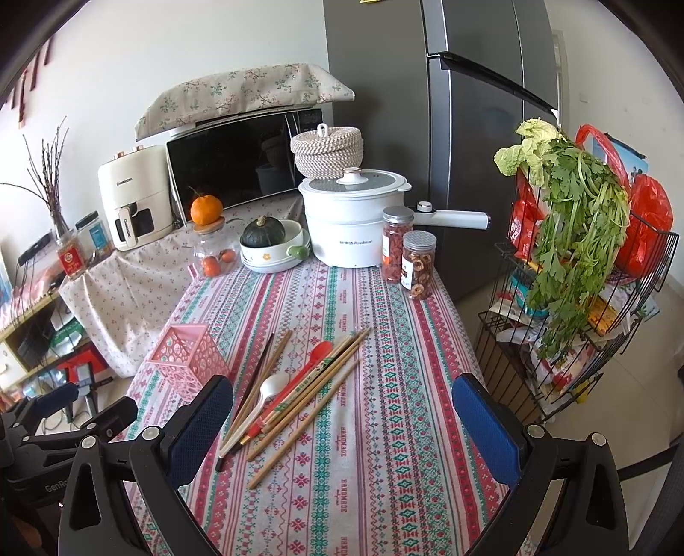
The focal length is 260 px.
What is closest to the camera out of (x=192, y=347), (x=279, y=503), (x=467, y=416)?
(x=467, y=416)

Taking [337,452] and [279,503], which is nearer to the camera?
[279,503]

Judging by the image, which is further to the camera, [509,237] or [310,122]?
[310,122]

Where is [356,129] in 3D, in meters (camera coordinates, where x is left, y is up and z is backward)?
(-0.028, 0.382, -0.500)

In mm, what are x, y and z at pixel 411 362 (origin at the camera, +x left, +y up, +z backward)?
(-99, -89, -371)

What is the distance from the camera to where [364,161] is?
83.8 centimetres

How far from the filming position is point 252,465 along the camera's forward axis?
0.849 feet

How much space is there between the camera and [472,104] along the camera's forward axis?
46.4cm

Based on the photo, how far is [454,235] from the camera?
688 mm

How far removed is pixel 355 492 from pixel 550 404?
1.286 ft

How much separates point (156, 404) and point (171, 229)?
0.565 m

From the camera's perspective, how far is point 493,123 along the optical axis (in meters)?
0.528

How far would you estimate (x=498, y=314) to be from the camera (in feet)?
1.651

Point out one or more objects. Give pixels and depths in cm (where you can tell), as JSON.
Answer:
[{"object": "chopsticks", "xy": [308, 422], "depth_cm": 30.4}, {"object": "basket", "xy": [187, 356]}]

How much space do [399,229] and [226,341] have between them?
1.199 feet

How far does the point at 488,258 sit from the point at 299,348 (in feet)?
2.567

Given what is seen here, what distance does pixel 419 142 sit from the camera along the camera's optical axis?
586 mm

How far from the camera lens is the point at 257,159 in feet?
2.027
